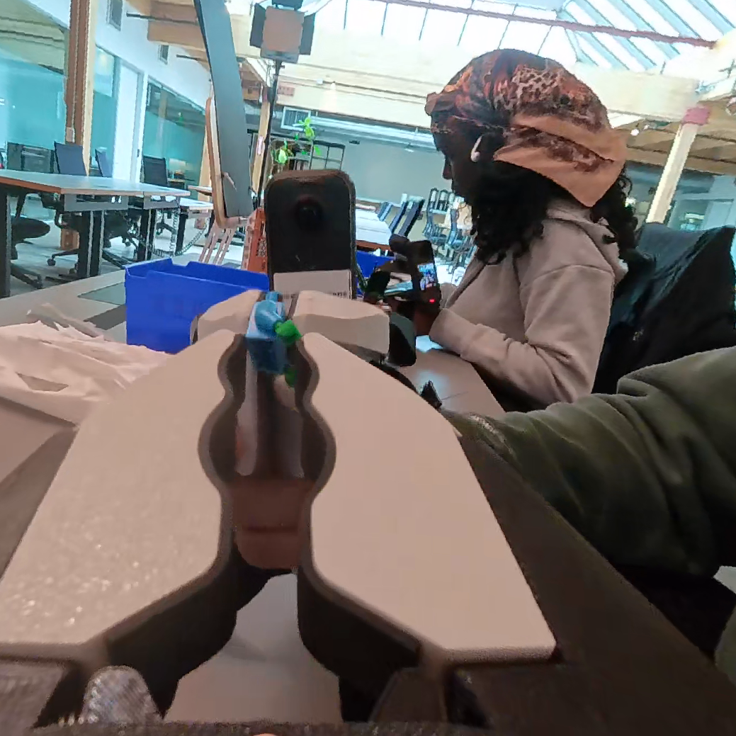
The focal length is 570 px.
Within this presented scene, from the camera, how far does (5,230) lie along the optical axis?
2.91m

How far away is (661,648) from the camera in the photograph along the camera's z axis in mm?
70

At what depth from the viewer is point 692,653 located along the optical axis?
0.07 meters

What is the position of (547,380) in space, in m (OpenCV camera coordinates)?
(0.260, 0.022, 0.932)

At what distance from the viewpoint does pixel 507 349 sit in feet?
3.22

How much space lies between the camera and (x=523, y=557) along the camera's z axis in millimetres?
78

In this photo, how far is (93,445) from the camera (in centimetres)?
8.5

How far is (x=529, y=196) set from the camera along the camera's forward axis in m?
0.99

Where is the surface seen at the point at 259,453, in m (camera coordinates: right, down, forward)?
(-0.042, 0.032, 0.206)

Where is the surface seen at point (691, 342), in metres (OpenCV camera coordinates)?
(0.487, -0.036, 0.995)

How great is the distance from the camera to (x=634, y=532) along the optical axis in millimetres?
376

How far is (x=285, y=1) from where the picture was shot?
3031 mm
